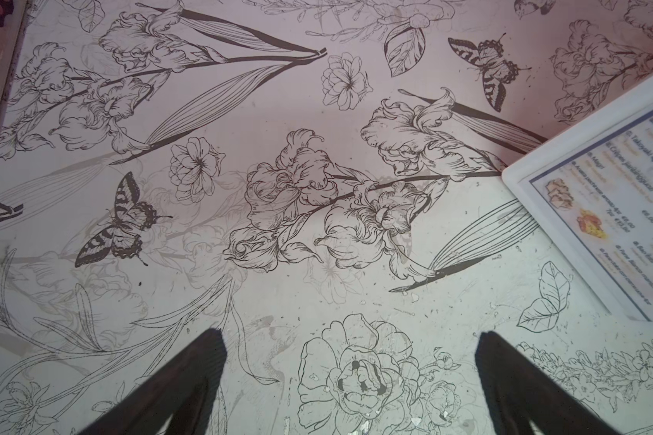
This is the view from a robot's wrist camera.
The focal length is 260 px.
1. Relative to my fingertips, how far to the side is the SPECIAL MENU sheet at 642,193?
199 mm to the right to line up with the SPECIAL MENU sheet at 642,193.
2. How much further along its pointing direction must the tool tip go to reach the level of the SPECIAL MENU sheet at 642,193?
98 mm more.
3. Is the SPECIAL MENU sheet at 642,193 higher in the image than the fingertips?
Yes.
